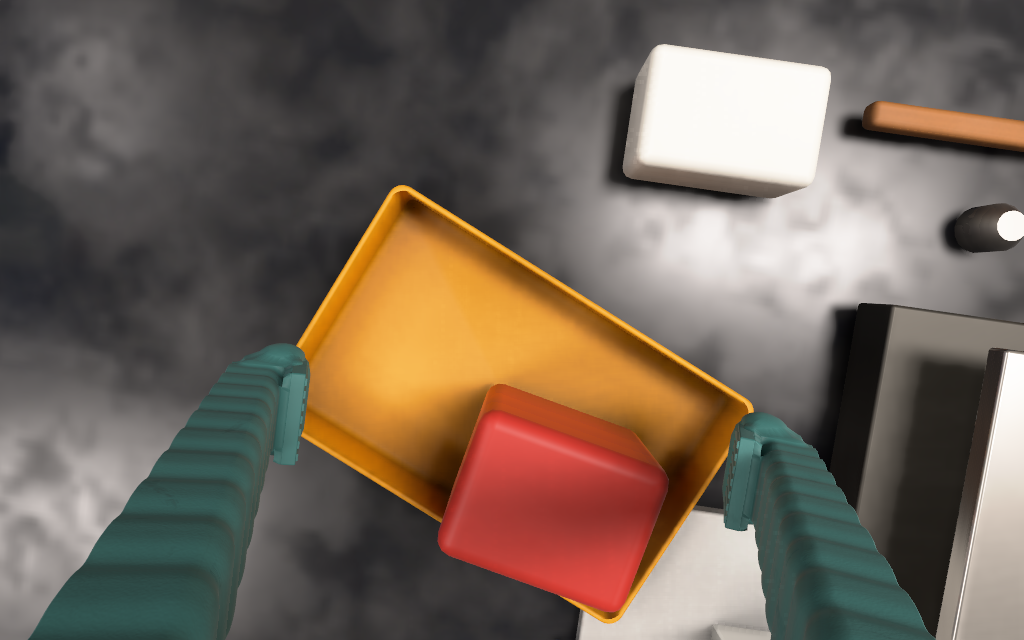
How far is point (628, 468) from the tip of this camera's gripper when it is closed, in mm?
54

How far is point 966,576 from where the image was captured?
0.956 feet

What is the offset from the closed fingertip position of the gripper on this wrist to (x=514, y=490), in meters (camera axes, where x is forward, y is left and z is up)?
(-0.018, 0.001, -0.024)

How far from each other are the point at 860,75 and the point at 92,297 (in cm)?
45.6

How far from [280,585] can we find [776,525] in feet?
1.00

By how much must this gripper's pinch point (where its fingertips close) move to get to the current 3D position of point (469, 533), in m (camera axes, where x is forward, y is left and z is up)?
(-0.017, 0.021, -0.044)

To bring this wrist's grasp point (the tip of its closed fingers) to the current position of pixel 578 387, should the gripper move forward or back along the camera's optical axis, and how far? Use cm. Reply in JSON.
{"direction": "forward", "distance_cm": 7.1}

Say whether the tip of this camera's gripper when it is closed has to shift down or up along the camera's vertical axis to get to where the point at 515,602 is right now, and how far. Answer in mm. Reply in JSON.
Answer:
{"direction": "down", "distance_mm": 117}

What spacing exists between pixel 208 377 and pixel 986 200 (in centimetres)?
45.6

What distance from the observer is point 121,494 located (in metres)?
0.38

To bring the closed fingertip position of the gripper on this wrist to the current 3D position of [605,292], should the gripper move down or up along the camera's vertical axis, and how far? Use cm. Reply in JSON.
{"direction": "up", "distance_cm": 6.6}

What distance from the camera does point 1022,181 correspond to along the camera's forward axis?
0.36 m

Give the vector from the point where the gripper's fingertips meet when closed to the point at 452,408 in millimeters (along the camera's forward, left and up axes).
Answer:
(72, 37, -1)

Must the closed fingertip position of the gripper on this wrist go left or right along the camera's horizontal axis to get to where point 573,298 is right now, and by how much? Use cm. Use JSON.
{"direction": "right", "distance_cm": 3.2}

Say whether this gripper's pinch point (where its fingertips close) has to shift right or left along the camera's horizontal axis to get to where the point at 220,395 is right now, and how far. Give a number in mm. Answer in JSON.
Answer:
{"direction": "left", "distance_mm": 100}

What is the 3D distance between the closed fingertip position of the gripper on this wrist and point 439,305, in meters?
0.10

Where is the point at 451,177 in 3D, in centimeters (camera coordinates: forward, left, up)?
(36.7, 3.4, 8.1)

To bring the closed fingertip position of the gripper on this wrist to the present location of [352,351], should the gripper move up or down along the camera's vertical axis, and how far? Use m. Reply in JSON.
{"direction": "up", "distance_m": 0.032}

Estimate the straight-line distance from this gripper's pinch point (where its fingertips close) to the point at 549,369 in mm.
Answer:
76

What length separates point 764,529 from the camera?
210 mm
